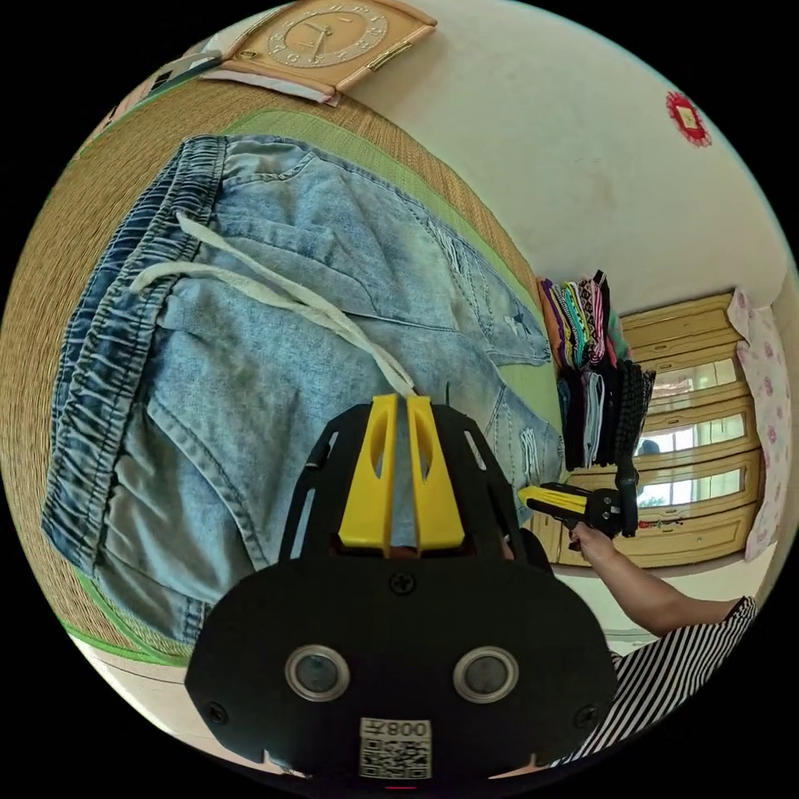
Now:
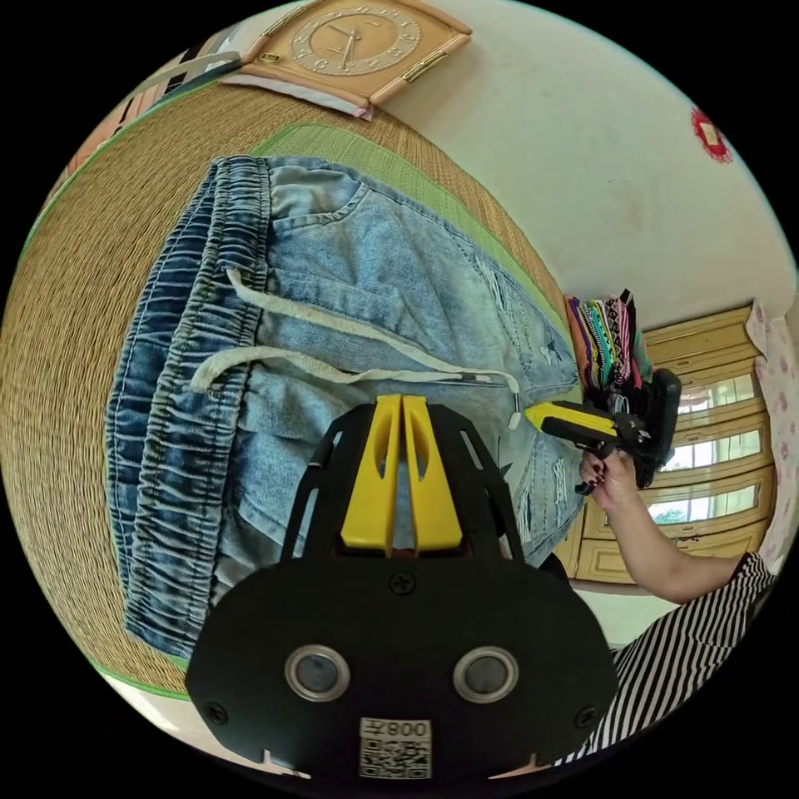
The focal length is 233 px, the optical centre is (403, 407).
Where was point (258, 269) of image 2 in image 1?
[202, 213]
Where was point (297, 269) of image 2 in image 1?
[236, 213]
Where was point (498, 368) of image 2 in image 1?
[448, 315]
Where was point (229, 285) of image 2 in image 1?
[176, 223]
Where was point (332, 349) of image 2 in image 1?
[256, 271]
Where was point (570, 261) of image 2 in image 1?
[541, 243]
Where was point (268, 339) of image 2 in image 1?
[205, 265]
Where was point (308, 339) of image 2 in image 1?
[236, 265]
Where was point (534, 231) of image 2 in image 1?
[503, 213]
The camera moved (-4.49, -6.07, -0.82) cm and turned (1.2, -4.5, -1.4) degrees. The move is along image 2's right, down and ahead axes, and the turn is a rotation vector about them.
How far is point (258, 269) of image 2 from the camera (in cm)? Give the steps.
Same point in image 1: (202, 213)
Lens distortion: too large to triangulate
Depth ≈ 12.7 cm
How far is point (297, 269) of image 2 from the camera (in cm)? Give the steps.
Same point in image 1: (236, 213)
Lens distortion: too large to triangulate
Depth ≈ 14.6 cm
